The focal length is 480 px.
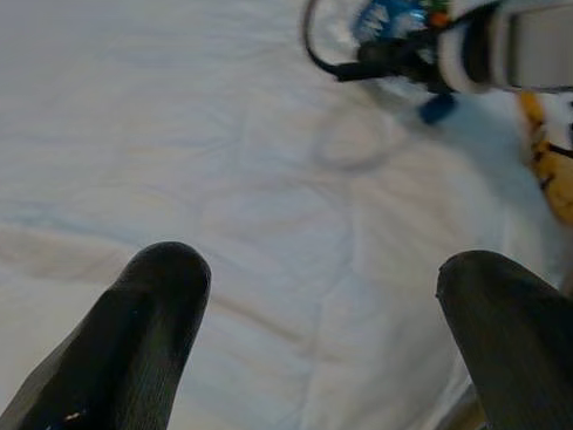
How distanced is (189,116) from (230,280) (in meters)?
0.183

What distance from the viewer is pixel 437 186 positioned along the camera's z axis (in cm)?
38.8

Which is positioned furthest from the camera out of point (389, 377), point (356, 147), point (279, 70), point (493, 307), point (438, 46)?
point (279, 70)

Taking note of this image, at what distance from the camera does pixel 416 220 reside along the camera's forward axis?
14.51 inches

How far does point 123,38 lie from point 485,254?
1.736 ft

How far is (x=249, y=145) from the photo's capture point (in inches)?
16.44

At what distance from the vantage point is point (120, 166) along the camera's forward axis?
0.404 m

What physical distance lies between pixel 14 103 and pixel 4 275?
21.0 centimetres

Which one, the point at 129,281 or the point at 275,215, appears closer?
the point at 129,281

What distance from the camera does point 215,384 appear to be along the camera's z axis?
0.937 feet

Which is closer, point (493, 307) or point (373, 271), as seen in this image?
point (493, 307)

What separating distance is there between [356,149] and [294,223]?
0.095 m

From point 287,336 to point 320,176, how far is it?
14.2 cm

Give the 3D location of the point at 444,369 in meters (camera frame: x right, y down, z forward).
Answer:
(0.106, 0.104, 0.318)

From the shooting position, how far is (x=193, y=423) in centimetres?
27.1

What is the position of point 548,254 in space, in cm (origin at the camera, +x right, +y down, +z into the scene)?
(20.9, 3.2, 38.0)

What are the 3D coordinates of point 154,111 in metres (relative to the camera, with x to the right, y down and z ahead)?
(-0.123, -0.096, 0.450)

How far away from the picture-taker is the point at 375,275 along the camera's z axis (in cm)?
33.9

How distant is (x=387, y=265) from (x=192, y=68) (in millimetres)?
289

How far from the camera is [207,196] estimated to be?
382mm

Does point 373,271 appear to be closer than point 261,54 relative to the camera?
Yes

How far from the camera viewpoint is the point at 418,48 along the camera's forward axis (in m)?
0.374

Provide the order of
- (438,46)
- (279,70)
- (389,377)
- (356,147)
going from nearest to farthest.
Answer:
(389,377), (438,46), (356,147), (279,70)
